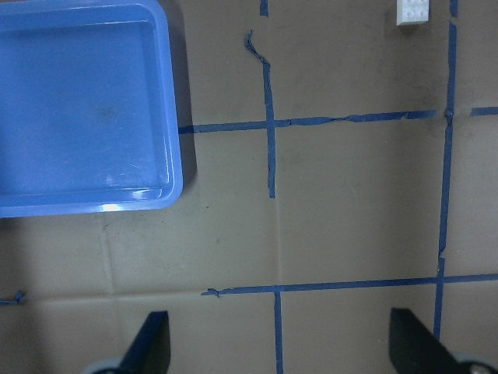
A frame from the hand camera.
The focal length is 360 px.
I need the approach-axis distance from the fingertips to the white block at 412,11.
around 0.298 meters
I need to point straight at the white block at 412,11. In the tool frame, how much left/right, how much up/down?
right by 0.180 meters / up by 0.236 meters
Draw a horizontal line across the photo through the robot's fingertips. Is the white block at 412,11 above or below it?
above
